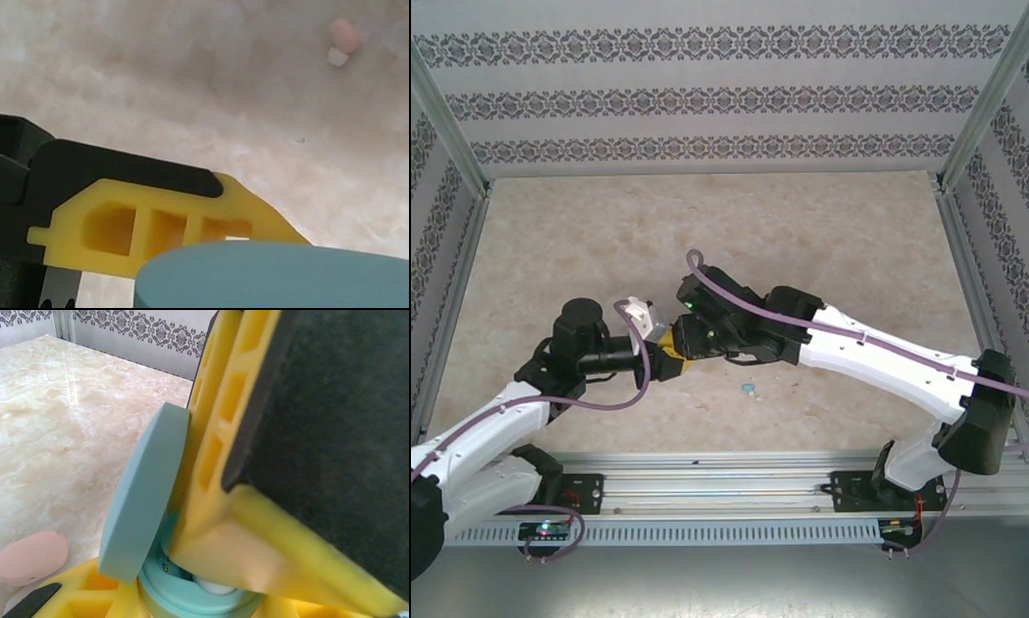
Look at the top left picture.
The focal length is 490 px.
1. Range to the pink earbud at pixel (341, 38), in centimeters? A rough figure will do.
29 centimeters
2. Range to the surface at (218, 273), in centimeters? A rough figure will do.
8 centimeters
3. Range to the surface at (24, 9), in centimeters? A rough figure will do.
44 centimeters
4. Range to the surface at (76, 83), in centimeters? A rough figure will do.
40 centimeters
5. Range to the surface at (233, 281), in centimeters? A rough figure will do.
8 centimeters
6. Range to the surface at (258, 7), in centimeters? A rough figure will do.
33 centimeters
